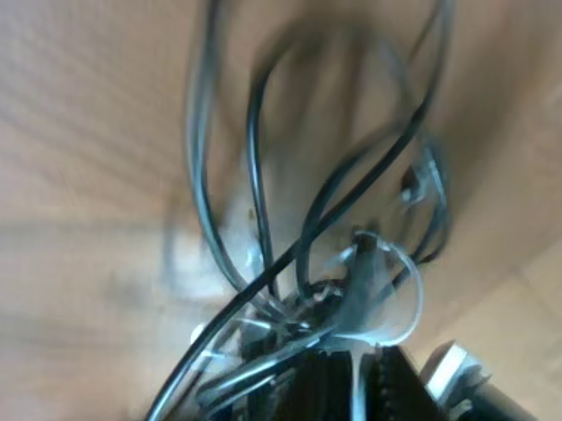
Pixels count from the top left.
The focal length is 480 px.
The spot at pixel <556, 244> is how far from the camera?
It's roughly 0.766 m from the lens.
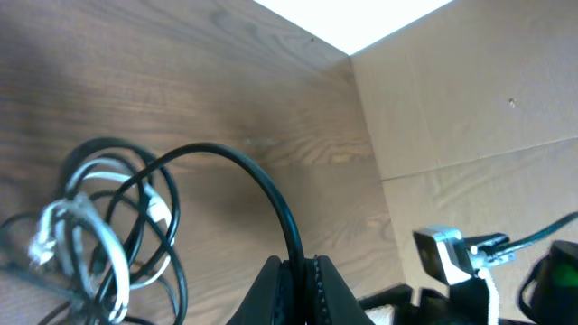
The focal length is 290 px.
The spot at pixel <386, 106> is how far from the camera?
It's roughly 0.857 m from the lens.
